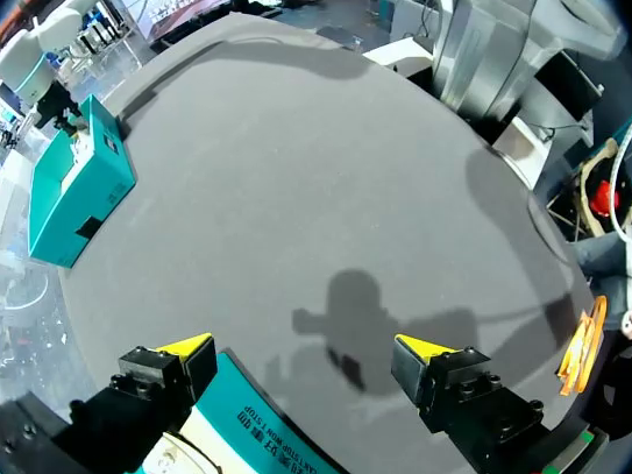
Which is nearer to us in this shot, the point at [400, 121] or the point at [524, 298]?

the point at [524, 298]

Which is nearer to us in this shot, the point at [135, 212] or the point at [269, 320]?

the point at [269, 320]

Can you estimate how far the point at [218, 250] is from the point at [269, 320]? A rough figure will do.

roughly 135 mm

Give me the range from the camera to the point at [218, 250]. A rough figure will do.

roughly 364 mm

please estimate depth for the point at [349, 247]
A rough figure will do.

roughly 353 mm

